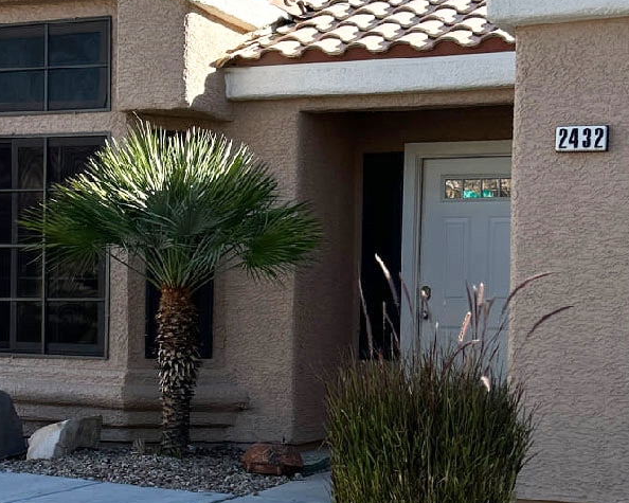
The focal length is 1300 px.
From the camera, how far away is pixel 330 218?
10.5 meters

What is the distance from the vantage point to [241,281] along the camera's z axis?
33.5ft

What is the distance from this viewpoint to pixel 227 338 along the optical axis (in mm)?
10236

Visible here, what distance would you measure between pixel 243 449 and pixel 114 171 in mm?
2497

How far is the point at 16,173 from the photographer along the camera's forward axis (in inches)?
406

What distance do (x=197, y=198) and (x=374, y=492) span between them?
3630mm

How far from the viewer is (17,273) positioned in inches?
406

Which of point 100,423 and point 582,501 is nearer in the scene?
point 582,501

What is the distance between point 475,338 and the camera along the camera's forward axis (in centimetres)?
600

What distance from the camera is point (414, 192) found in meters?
10.7

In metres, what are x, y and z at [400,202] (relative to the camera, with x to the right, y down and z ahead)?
(0.72, -0.41, 10.78)

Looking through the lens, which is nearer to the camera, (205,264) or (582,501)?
(582,501)

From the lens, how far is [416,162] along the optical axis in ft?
35.0

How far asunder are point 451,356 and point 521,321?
67.7 inches

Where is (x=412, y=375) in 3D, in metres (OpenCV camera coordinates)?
(0.43, 0.54, 5.71)

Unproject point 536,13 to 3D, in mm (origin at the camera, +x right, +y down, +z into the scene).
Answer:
(1225, -1316, 7148)

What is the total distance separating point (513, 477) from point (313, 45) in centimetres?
479

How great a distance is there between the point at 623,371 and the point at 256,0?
15.7ft

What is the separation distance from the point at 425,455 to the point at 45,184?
5474 mm

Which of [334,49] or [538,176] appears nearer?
[538,176]

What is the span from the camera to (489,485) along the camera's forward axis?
5.63 m
